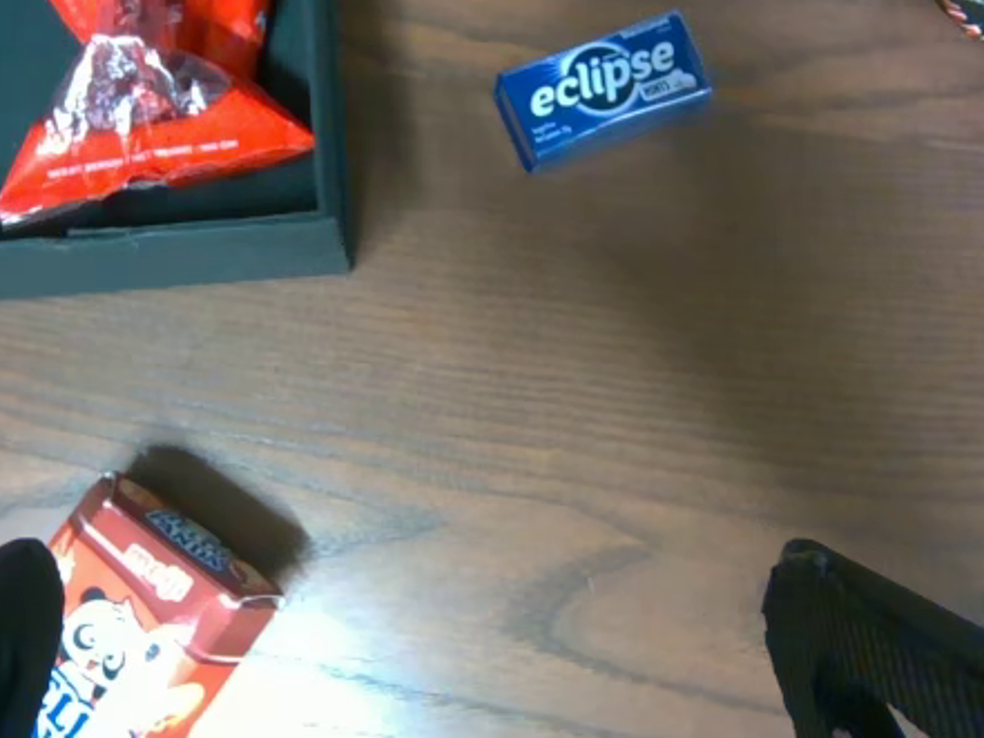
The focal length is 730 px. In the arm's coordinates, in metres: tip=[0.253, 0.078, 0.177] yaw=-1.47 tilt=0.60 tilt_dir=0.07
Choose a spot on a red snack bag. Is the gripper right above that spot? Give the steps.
Red snack bag: at (157, 121)
Spot straight below the gripper: (402, 505)
Error right in the image ≈ -0.084 m
Error up in the image ≈ 0.128 m
Image right, in the arm's axes = (cos(yaw), sin(yaw)) = (cos(-1.47), sin(-1.47)) = (0.101, -0.995)
Image up, in the arm's axes = (-sin(yaw), cos(yaw)) = (0.995, 0.101)
Move = error right * image right + error up * image up = -0.084 * (0.101, -0.995) + 0.128 * (0.995, 0.101) = (0.119, 0.097) m
New position = tip + move = (0.253, 0.078) + (0.119, 0.097) = (0.372, 0.175) m
Distance to move = sqrt(0.119^2 + 0.097^2) = 0.154 m
Lined up (within 0.02 m)? 0.154 >= 0.02, so no
